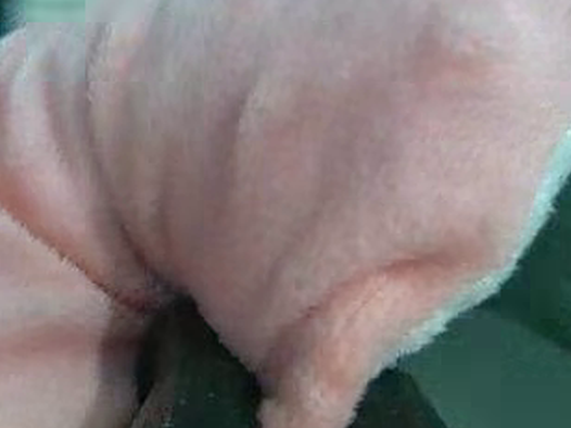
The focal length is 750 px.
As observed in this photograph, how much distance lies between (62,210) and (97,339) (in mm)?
17

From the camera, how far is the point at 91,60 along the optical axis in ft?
0.322

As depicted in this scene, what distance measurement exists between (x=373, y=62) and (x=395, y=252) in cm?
1.8

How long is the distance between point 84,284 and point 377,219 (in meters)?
0.045

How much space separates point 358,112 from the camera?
0.071m

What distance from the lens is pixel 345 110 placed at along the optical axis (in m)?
0.072

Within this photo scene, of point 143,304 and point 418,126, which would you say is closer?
point 418,126

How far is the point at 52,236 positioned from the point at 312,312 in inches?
1.67

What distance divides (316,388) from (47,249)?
4.6 centimetres

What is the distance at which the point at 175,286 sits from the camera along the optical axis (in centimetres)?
9.3

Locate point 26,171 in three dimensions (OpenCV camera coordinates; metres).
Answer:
(-0.034, -0.006, 0.097)

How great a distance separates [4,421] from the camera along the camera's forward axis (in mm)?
86

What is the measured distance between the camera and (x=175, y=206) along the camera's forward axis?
86mm

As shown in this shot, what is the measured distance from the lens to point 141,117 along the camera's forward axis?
0.297 feet

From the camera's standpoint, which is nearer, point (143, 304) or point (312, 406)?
point (312, 406)

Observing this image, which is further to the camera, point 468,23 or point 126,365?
point 126,365

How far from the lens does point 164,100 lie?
88mm

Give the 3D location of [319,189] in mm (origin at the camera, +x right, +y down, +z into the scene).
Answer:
(3, -2, 71)

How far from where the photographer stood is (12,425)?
86 mm

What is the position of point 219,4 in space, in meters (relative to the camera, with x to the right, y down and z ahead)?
(-0.008, -0.024, 0.088)
